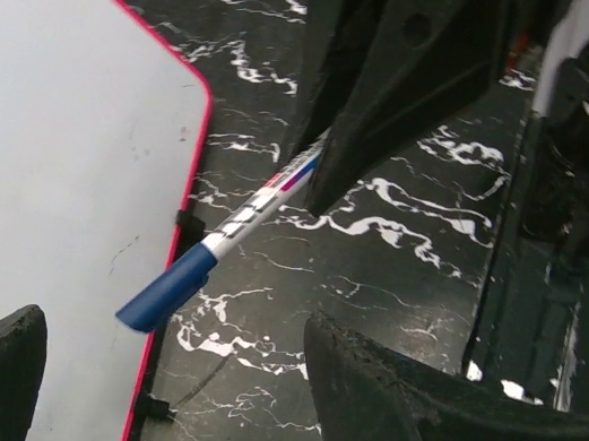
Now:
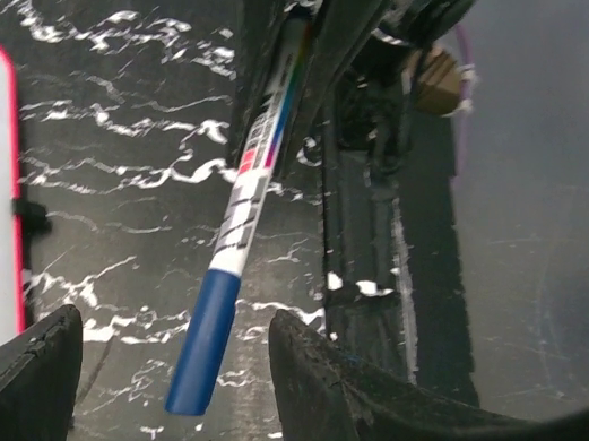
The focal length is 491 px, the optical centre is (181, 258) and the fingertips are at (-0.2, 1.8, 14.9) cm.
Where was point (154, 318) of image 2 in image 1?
[272, 349]
